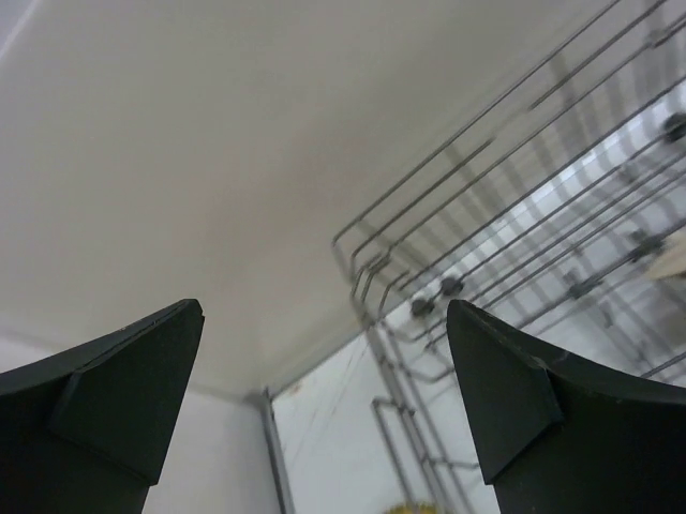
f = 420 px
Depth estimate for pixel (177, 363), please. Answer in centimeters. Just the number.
12.7

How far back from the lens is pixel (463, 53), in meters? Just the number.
0.427

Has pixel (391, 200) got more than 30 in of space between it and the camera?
No

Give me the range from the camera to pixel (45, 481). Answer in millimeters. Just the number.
71

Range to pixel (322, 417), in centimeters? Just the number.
65.2

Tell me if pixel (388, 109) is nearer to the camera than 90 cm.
Yes

